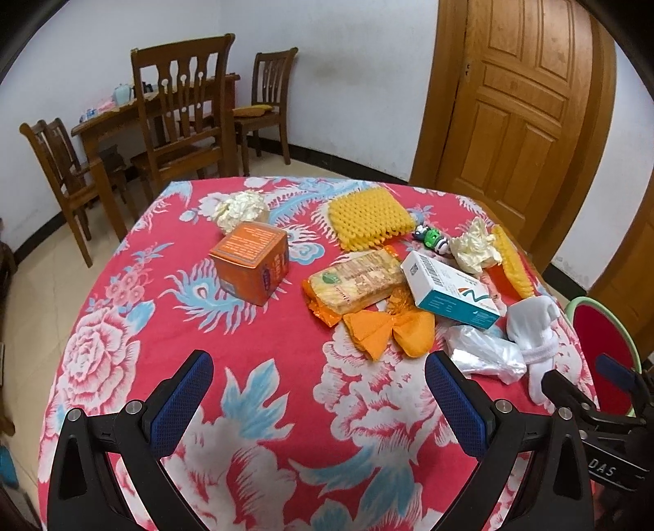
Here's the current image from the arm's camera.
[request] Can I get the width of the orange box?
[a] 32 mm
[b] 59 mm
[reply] [b]
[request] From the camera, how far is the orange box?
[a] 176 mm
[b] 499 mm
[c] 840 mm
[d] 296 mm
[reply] [a]
